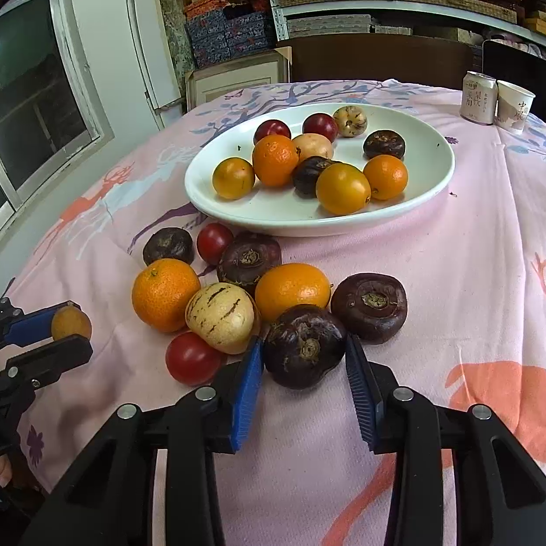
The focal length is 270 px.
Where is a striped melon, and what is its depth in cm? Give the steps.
Pixel: (221, 318)
Edge pixels: (207, 344), (237, 285)
Span in the image = √((237 - 207)² + (344 - 285)²) = 66 px
Actual span ≈ 3.2 cm
Depth = focal length · actual span / span in the image = 270 · 3.2 / 66 = 13.1 cm
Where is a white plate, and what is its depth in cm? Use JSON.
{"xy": [260, 220], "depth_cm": 16.2}
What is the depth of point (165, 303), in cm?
13.8
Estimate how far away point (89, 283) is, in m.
0.199
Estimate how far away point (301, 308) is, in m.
0.121
